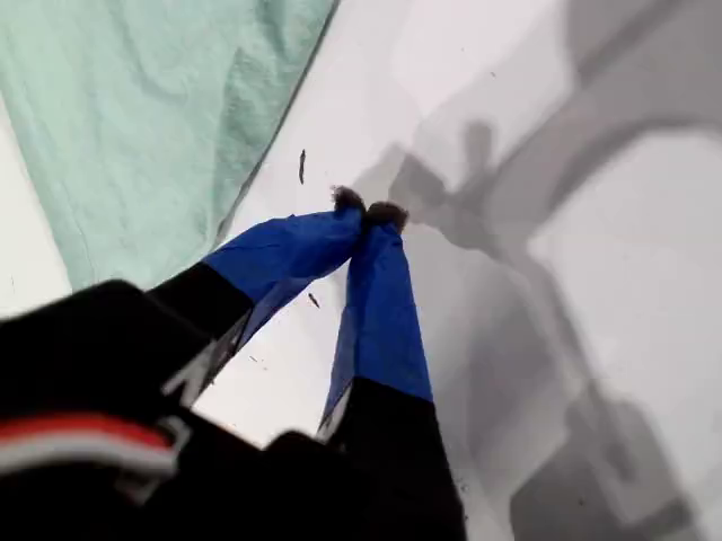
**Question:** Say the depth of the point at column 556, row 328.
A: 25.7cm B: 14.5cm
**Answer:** B

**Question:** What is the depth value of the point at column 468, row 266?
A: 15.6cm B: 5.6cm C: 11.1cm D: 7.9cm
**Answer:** A

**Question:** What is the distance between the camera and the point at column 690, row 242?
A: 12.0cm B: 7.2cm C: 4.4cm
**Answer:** A

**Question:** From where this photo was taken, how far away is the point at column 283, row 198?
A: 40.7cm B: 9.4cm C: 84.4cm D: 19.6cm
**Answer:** D

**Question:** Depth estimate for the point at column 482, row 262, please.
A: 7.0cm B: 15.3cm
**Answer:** B

